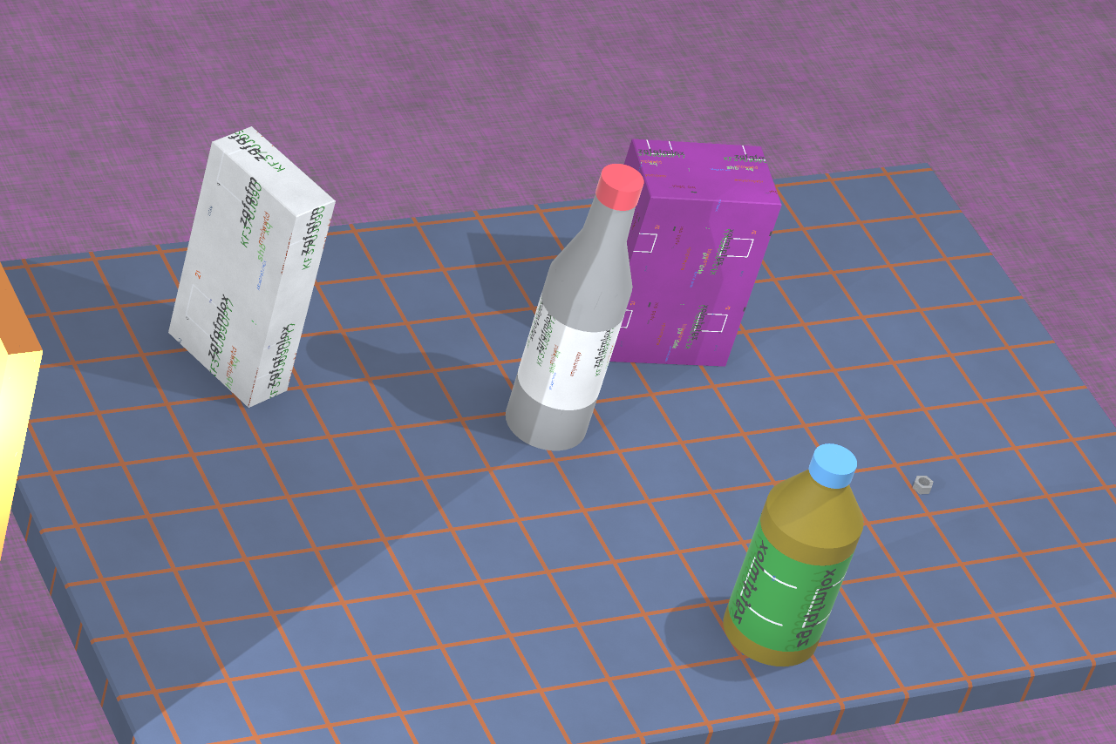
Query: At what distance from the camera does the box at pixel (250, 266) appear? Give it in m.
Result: 2.86 m.
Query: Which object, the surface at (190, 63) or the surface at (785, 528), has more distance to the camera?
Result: The surface at (190, 63).
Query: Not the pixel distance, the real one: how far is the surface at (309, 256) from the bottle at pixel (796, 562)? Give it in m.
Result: 0.40 m.
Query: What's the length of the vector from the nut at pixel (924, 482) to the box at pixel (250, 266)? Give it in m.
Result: 0.53 m.
